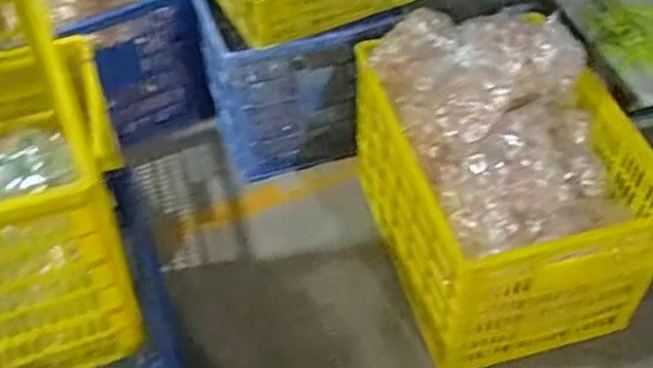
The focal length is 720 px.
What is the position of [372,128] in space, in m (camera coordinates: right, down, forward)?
(0.097, -0.119, 1.526)

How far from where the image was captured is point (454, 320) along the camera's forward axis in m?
1.339

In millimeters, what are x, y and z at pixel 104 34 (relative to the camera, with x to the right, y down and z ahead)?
(-512, -345, 1678)

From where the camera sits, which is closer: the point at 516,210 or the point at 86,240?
the point at 86,240

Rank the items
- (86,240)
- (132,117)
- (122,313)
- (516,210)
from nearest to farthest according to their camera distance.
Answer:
(86,240) < (122,313) < (516,210) < (132,117)

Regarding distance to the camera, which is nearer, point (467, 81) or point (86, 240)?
point (86, 240)

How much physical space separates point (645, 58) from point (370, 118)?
0.864 meters

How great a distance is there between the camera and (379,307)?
5.139 feet

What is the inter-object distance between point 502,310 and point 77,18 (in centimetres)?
110.4

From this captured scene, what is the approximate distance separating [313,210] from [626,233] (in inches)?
27.52

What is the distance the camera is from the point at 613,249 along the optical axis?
4.253ft

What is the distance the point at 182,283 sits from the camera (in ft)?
5.191

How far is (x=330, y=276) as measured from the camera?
162.2 cm

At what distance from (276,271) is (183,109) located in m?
0.494

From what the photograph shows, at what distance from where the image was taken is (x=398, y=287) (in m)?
1.573

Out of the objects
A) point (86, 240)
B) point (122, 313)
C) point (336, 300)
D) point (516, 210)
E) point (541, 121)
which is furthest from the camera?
point (336, 300)

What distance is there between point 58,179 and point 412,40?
731 mm

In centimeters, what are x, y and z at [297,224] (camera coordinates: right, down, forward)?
(-6.8, 9.4, 167.4)

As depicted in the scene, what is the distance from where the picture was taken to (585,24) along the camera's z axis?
197.4 centimetres

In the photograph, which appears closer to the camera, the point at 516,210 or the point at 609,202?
the point at 516,210

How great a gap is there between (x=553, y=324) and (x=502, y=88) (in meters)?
0.494

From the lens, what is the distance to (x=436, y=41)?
4.555ft

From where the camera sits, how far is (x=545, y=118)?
1420 mm
